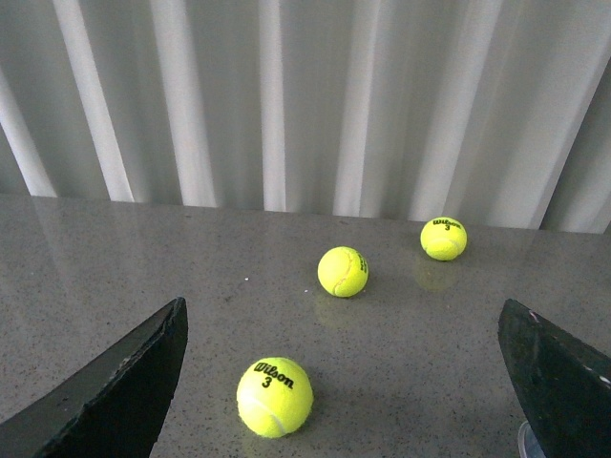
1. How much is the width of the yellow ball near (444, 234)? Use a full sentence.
The estimated width of the yellow ball near (444, 234) is 68 millimeters.
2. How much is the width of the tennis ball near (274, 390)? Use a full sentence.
The estimated width of the tennis ball near (274, 390) is 66 millimeters.
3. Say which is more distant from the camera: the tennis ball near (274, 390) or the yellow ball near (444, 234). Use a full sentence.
Of the tennis ball near (274, 390) and the yellow ball near (444, 234), the one farther from the camera is the yellow ball.
